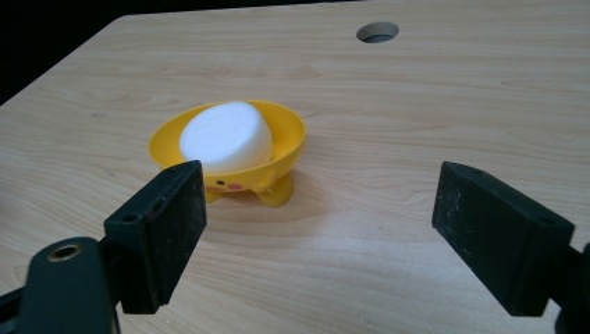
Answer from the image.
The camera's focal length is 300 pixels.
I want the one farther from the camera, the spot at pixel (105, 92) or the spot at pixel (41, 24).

the spot at pixel (41, 24)

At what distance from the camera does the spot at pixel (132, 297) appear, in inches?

approximately 2.6 inches

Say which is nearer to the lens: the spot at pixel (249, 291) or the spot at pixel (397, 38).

the spot at pixel (249, 291)

